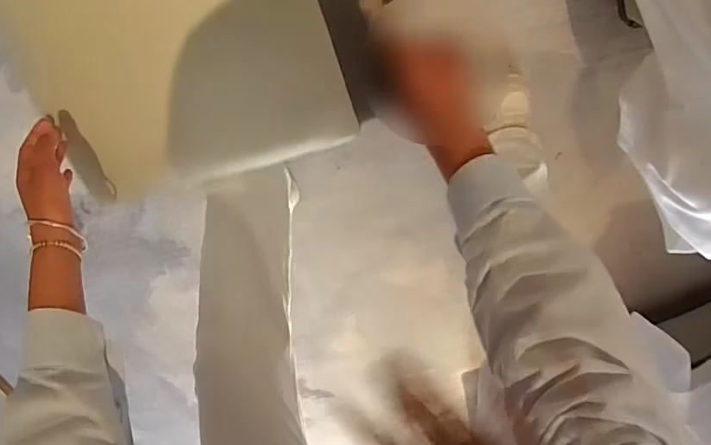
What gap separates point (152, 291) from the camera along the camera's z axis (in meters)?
1.094

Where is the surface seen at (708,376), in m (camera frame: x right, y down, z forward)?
(0.718, 0.310, 0.862)

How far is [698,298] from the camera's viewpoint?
995mm

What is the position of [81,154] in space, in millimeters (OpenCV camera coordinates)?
(-286, -71, 500)

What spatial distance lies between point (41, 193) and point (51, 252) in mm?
54

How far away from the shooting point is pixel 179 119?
0.498 meters

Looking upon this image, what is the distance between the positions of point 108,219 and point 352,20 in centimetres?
70.4

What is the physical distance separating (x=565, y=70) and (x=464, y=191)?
0.618m

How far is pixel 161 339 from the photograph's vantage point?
3.881ft

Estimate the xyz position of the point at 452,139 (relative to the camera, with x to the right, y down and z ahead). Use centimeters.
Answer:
(8.1, -6.8, 43.6)

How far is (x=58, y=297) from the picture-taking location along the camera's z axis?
0.372 metres

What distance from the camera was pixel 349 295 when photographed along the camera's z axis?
115.5 cm

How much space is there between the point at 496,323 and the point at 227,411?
0.332 metres

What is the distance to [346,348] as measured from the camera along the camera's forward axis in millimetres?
1264

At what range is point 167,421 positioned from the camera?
135.8cm

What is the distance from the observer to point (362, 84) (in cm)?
52.6

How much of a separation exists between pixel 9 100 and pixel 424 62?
0.798 metres
